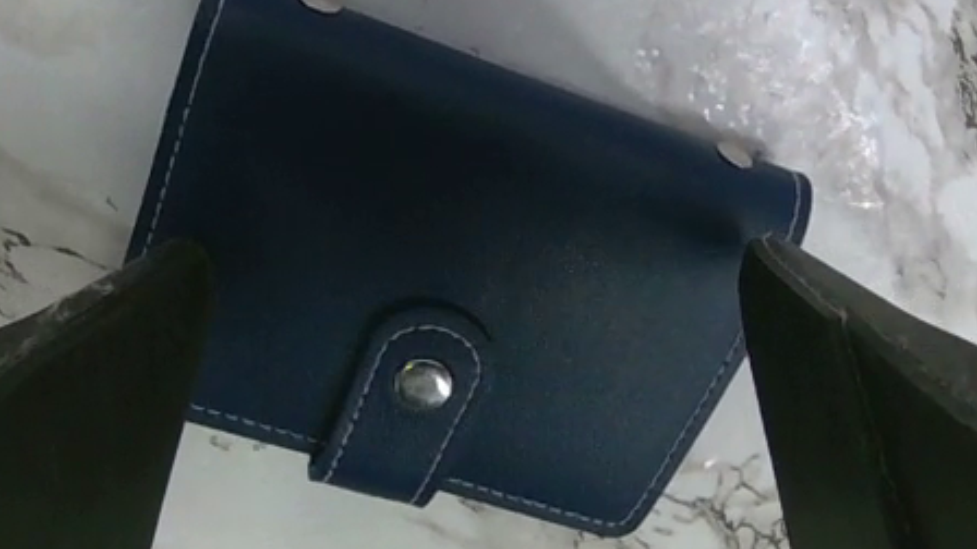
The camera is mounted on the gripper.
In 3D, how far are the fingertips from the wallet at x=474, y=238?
approx 4 millimetres
